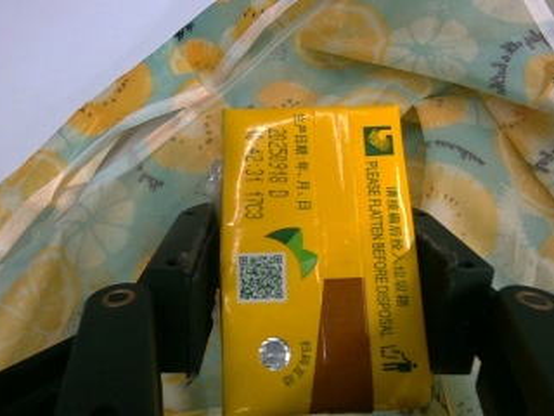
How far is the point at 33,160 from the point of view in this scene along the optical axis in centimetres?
16.2

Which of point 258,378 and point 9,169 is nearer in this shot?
point 258,378

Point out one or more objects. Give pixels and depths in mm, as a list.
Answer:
- yellow carton [317,252]: 81 mm

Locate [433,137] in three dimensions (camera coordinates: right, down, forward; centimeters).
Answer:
(6.5, -2.9, 15.7)

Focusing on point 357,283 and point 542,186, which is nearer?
point 357,283

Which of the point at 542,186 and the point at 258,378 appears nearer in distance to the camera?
the point at 258,378

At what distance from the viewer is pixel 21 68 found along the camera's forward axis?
0.706 ft

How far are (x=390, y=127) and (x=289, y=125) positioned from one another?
0.077ft

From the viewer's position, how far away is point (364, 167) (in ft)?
0.28

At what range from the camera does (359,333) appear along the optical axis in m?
0.08

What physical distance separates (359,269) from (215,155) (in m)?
0.12

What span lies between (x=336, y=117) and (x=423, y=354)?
0.06m

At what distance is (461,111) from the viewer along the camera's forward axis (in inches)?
6.54

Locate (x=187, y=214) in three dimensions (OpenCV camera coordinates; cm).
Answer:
(-2.3, 0.2, 9.6)

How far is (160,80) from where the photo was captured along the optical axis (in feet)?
0.60

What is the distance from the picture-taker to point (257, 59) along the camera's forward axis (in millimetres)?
188

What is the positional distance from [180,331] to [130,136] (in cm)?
12.9

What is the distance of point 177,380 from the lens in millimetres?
150
